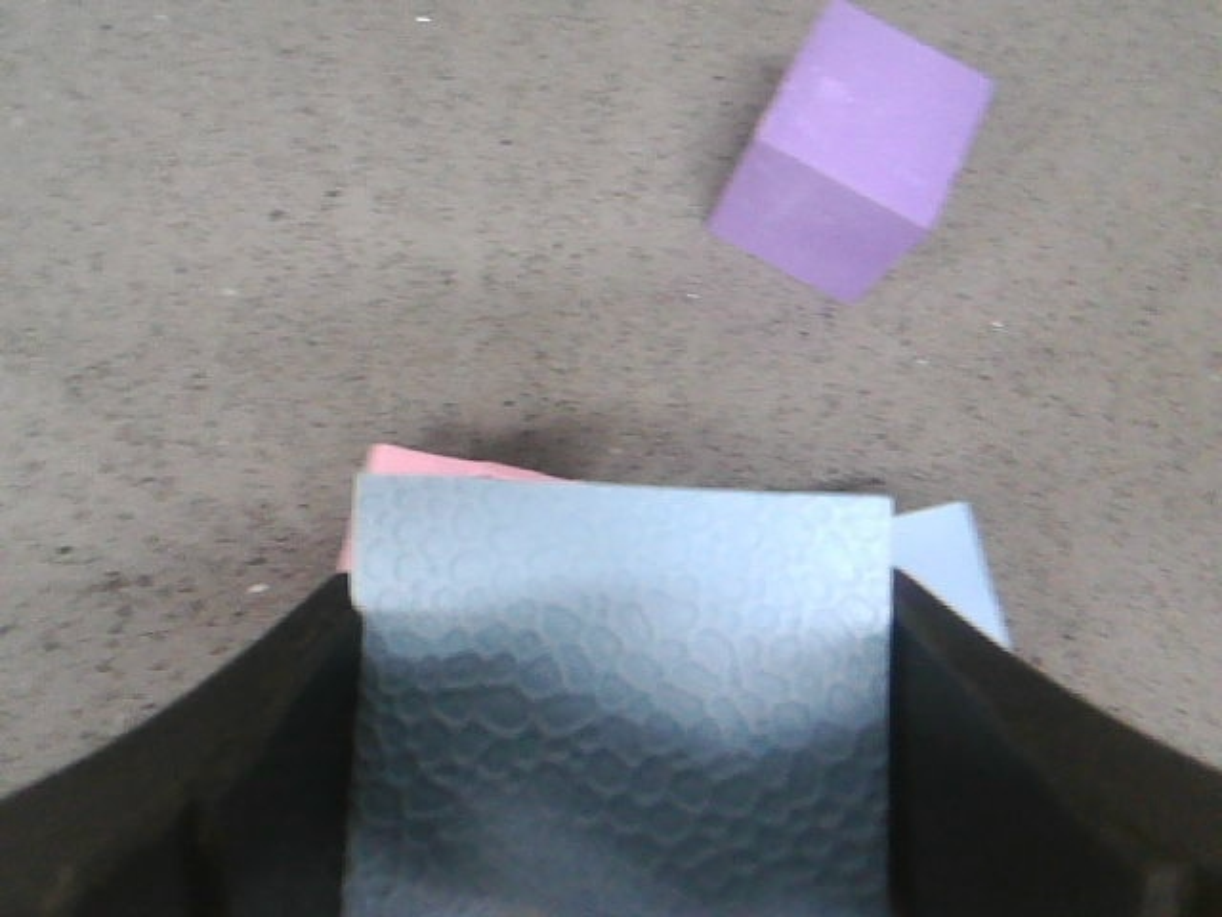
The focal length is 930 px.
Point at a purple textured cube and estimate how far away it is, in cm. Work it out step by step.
Position in the image: (860, 148)
Opposite edges: (768, 111), (941, 204)
Apparent span = √((941 − 768)² + (204 − 111)²) = 196 px
Physical span ≈ 5.9 cm
Depth = focal length × physical span ÷ apparent span = 930 × 5.9 ÷ 196 = 28.0 cm
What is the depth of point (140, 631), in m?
0.27
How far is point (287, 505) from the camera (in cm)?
28.5
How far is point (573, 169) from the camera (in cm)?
33.3
